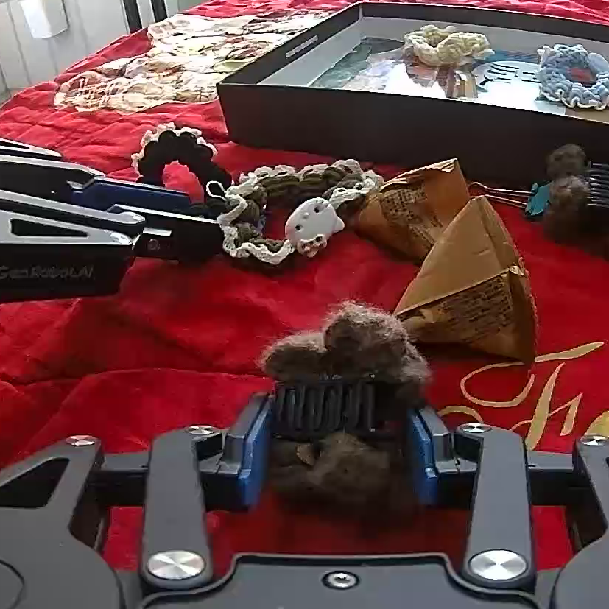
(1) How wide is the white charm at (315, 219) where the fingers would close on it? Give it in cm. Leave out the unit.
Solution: 2.2
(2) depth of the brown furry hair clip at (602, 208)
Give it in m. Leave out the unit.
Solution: 0.208
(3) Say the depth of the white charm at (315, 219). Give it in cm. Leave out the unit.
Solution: 22.5
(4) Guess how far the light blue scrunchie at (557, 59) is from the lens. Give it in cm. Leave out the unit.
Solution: 33.6
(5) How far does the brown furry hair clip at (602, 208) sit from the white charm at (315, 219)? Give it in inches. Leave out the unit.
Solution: 4.7
